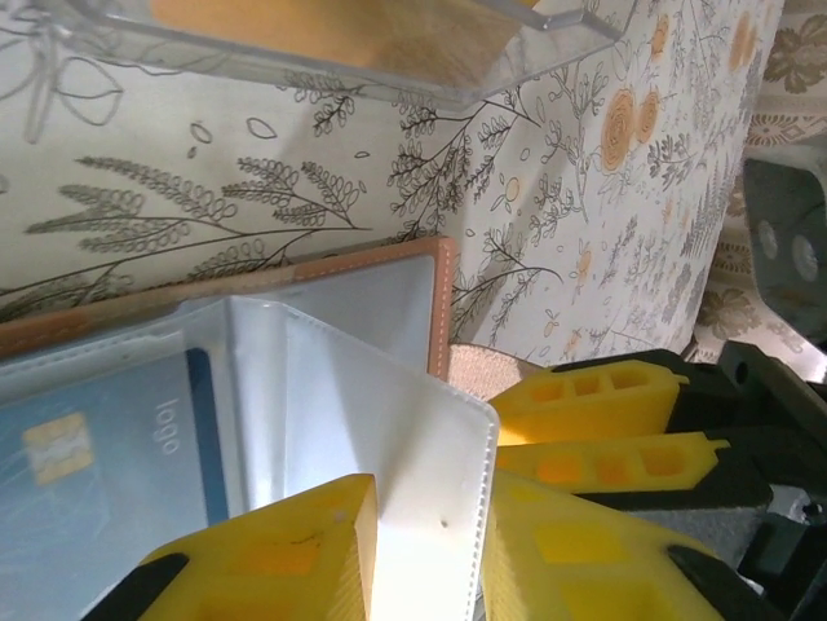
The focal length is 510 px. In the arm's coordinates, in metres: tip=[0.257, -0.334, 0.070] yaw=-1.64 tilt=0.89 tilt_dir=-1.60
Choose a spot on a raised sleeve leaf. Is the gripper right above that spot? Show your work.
Raised sleeve leaf: pixel (388, 427)
Where the gripper would land: (423, 493)
Offset right in the image ≈ 0.000 m
Offset up in the image ≈ 0.012 m
Image right, in the arm's axes = (cos(yaw), sin(yaw)) = (cos(-1.64), sin(-1.64)) = (-0.069, -0.998)
Image up, in the arm's axes = (-sin(yaw), cos(yaw)) = (0.998, -0.069)
Move = offset right * image right + offset up * image up = 0.000 * (-0.069, -0.998) + 0.012 * (0.998, -0.069) = (0.012, -0.001) m
Goal = tip + move = (0.257, -0.334) + (0.012, -0.001) = (0.269, -0.335) m
Distance to move = sqrt(0.012^2 + (-0.001)^2) = 0.012 m
Lined up (within 0.02 m)? 0.012 < 0.02, so yes
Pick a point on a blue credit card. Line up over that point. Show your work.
Blue credit card: pixel (104, 440)
Where the gripper would land: (423, 493)
Offset right in the image ≈ -0.036 m
Offset up in the image ≈ 0.016 m
Image right, in the arm's axes = (cos(yaw), sin(yaw)) = (cos(-1.64), sin(-1.64)) = (-0.069, -0.998)
Image up, in the arm's axes = (-sin(yaw), cos(yaw)) = (0.998, -0.069)
Move = offset right * image right + offset up * image up = -0.036 * (-0.069, -0.998) + 0.016 * (0.998, -0.069) = (0.018, 0.035) m
Goal = tip + move = (0.257, -0.334) + (0.018, 0.035) = (0.275, -0.299) m
Distance to move = sqrt(0.018^2 + 0.035^2) = 0.039 m
Lined up before the move (within 0.02 m)? 0.039 >= 0.02, so no
